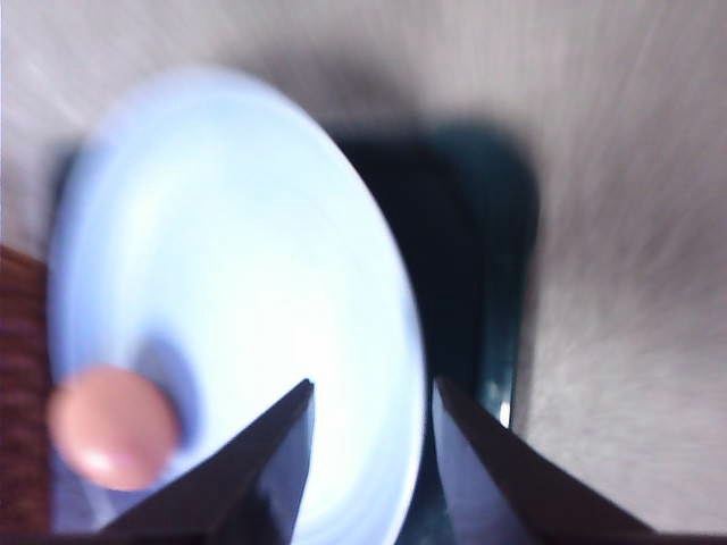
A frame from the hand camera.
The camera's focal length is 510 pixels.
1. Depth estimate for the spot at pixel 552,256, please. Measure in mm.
Roughly 156 mm
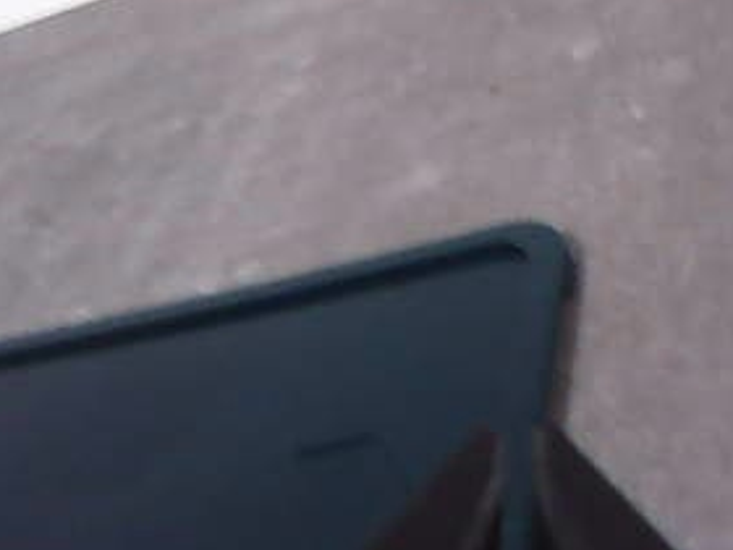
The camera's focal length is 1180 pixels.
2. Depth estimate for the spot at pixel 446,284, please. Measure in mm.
Roughly 385 mm
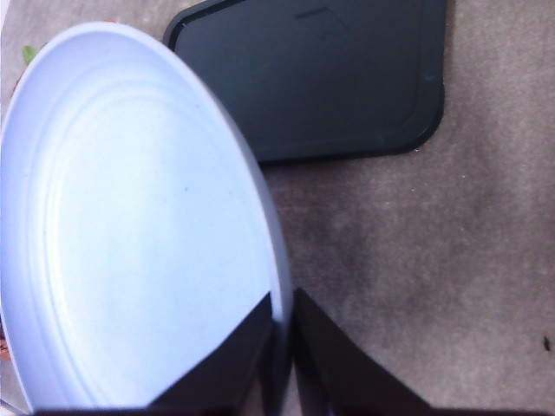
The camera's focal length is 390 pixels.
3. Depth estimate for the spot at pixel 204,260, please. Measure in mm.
Roughly 150 mm
